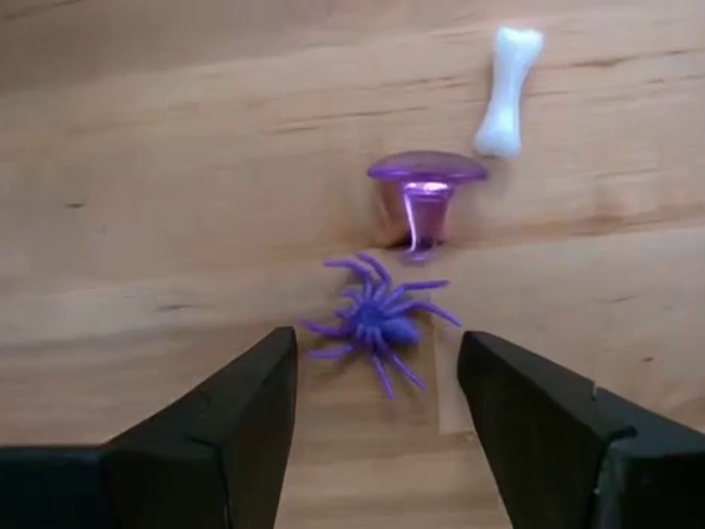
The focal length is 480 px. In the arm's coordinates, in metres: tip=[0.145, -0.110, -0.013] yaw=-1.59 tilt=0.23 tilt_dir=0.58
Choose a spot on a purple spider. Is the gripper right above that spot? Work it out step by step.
Purple spider: pixel (375, 319)
Going straight down, the gripper lands at: (388, 344)
Offset right in the image ≈ -0.003 m
Offset up in the image ≈ 0.007 m
Image right, in the arm's axes = (cos(yaw), sin(yaw)) = (cos(-1.59), sin(-1.59)) = (-0.019, -1.000)
Image up, in the arm's axes = (-sin(yaw), cos(yaw)) = (1.000, -0.019)
Move = offset right · image right + offset up · image up = -0.003 · (-0.019, -1.000) + 0.007 · (1.000, -0.019) = (0.007, 0.003) m
Target = tip + move = (0.145, -0.110) + (0.007, 0.003) = (0.152, -0.107) m
Length of the move = √(0.007² + 0.003²) = 0.008 m
Lined up (within 0.02 m)? 0.008 < 0.02, so yes
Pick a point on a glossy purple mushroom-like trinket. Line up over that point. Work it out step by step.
Glossy purple mushroom-like trinket: pixel (422, 187)
Going straight down, the gripper lands at: (388, 344)
Offset right in the image ≈ 0.006 m
Offset up in the image ≈ 0.036 m
Image right, in the arm's axes = (cos(yaw), sin(yaw)) = (cos(-1.59), sin(-1.59)) = (-0.019, -1.000)
Image up, in the arm's axes = (-sin(yaw), cos(yaw)) = (1.000, -0.019)
Move = offset right · image right + offset up · image up = 0.006 · (-0.019, -1.000) + 0.036 · (1.000, -0.019) = (0.036, -0.007) m
Target = tip + move = (0.145, -0.110) + (0.036, -0.007) = (0.181, -0.117) m
Length of the move = √(0.036² + (-0.007)²) = 0.037 m
Lined up to begin with (within 0.02 m)? 0.037 ≥ 0.02, so no
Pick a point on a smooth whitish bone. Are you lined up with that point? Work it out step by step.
Smooth whitish bone: pixel (508, 90)
Going straight down, the gripper lands at: (388, 344)
Offset right in the image ≈ 0.024 m
Offset up in the image ≈ 0.055 m
Image right, in the arm's axes = (cos(yaw), sin(yaw)) = (cos(-1.59), sin(-1.59)) = (-0.019, -1.000)
Image up, in the arm's axes = (-sin(yaw), cos(yaw)) = (1.000, -0.019)
Move = offset right · image right + offset up · image up = 0.024 · (-0.019, -1.000) + 0.055 · (1.000, -0.019) = (0.055, -0.025) m
Target = tip + move = (0.145, -0.110) + (0.055, -0.025) = (0.200, -0.135) m
Length of the move = √(0.055² + (-0.025)²) = 0.060 m
Lined up (within 0.02 m)? 0.060 ≥ 0.02, so no
